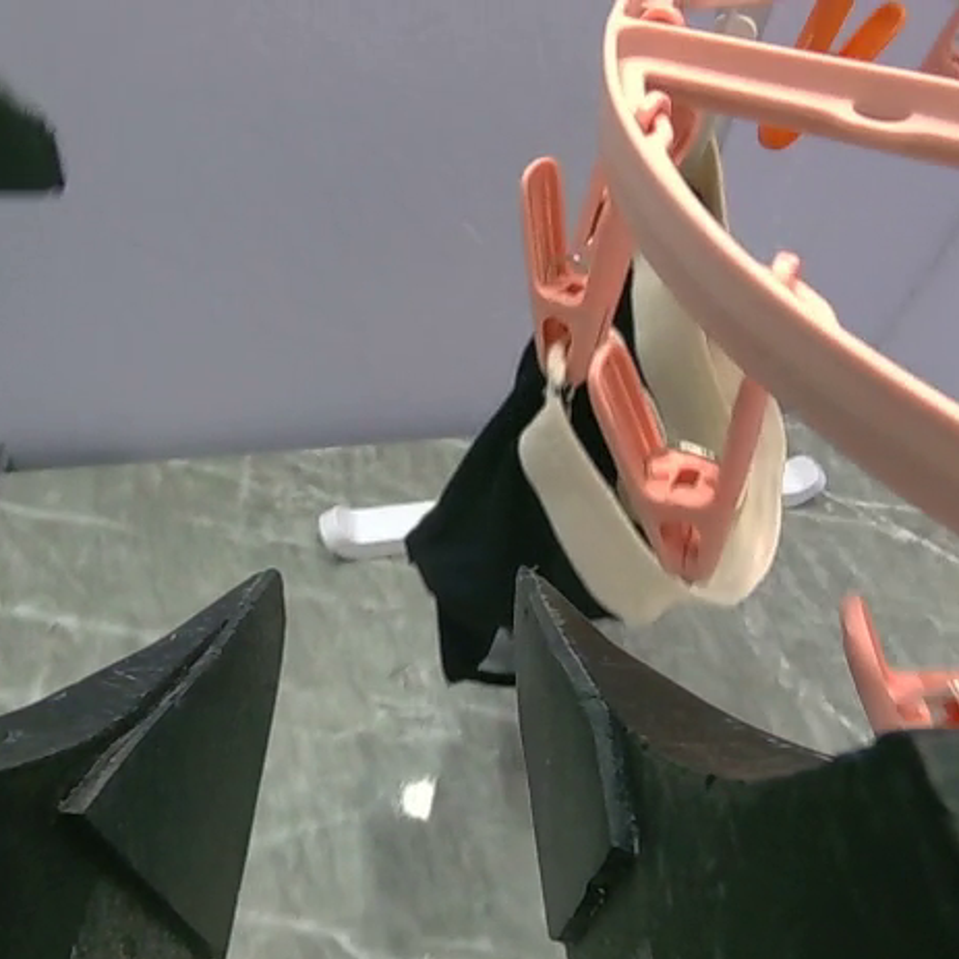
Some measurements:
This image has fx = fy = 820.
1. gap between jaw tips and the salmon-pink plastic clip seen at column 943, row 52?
0.305 metres.
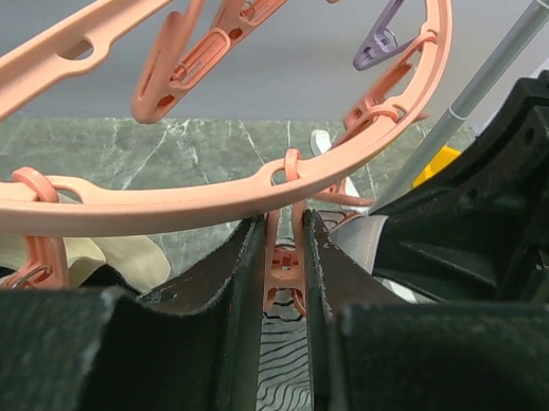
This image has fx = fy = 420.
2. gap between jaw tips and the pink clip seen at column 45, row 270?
0.079 metres.
